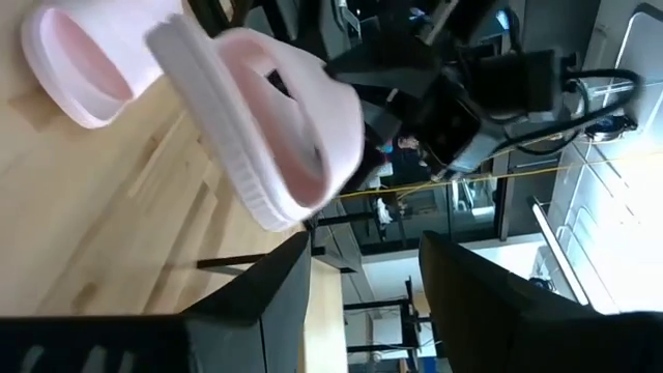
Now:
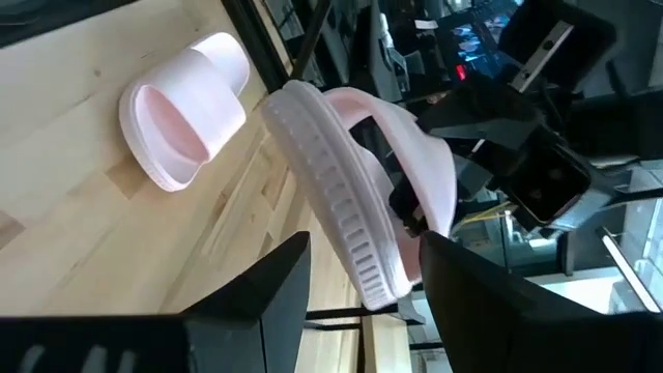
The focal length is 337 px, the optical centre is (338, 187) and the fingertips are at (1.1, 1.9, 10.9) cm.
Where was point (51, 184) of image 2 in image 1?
out of view
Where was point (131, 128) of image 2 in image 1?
[36, 55]
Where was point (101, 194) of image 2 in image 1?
[2, 123]
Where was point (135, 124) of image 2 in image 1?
[41, 51]
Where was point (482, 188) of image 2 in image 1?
[393, 135]
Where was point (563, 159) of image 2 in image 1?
[461, 107]
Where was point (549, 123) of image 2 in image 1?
[458, 78]
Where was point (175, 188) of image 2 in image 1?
[94, 124]
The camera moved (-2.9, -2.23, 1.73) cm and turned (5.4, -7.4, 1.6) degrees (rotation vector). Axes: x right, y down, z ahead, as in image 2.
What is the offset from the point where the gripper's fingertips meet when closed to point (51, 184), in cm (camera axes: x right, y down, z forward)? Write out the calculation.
In image 1: out of view, so can't triangulate
Depth by eye ≈ 23.7 cm
Right of the camera ≈ -20.5 cm
Down from the camera ≈ -0.2 cm
From the fingertips = (right, down, depth) - fingertips = (-20.5, -0.2, 23.7) - (1.1, 1.9, 10.9) = (-21.6, -2.1, 12.8) cm
Between the fingers? no
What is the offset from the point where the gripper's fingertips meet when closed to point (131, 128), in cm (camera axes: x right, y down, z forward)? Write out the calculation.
In image 1: (36, 55)
Lens distortion: small
Without the rotation = (36, 55) rotated by (-5.4, 7.4, -1.6) degrees = (111, 108)
Shift in x = 111 - 131 = -20 px
Pixels from centre = 111 - 338 = -227 px
Depth = (focal length · move right - pixels from centre · move ahead) / shift = (337 · (-2.9) - (-227) · 1.73) / (-20) = (-977.3 - (-392.71)) / (-20) = -584.59 / (-20) = 29.2 cm
Right of the camera ≈ -18.2 cm
Down from the camera ≈ -5.2 cm
From the fingertips = (right, down, depth) - fingertips = (-18.2, -5.2, 29.2) - (1.1, 1.9, 10.9) = (-19.3, -7.1, 18.3) cm
Between the fingers? no
